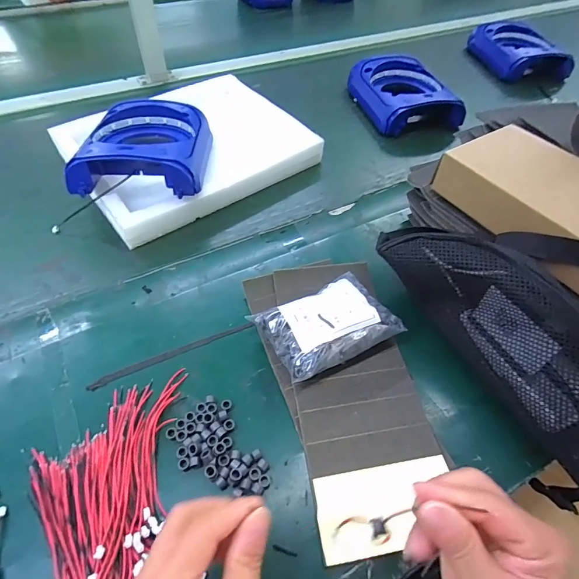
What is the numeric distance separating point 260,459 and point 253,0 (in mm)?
1171

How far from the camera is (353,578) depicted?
0.946 feet

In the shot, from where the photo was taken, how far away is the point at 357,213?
555 millimetres

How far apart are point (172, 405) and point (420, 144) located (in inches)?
23.75

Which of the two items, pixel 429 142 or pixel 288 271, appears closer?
pixel 288 271

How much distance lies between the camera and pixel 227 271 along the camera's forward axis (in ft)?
1.583

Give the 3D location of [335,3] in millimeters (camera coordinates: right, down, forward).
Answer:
(136, -849, 1110)

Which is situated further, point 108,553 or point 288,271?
point 288,271

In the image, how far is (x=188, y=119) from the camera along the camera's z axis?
1.867 ft

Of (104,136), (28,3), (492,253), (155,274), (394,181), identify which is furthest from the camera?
(28,3)

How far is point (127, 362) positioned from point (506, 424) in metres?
0.388

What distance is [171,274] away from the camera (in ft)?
1.559

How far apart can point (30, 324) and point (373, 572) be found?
0.424m

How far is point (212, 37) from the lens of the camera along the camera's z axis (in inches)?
45.16

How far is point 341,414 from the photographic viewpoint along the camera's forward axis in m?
0.365

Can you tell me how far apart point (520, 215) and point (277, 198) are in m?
0.336

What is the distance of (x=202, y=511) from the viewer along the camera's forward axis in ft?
0.749

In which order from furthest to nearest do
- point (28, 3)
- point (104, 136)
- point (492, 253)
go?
point (28, 3)
point (104, 136)
point (492, 253)

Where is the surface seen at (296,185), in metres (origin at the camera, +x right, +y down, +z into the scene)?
(0.011, -0.172, 0.618)

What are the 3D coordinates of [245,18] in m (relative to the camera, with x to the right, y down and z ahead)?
(-0.133, -0.815, 1.123)

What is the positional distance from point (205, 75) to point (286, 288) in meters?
0.618

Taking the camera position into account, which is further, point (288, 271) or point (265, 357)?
point (288, 271)

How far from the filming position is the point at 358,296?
1.305 ft
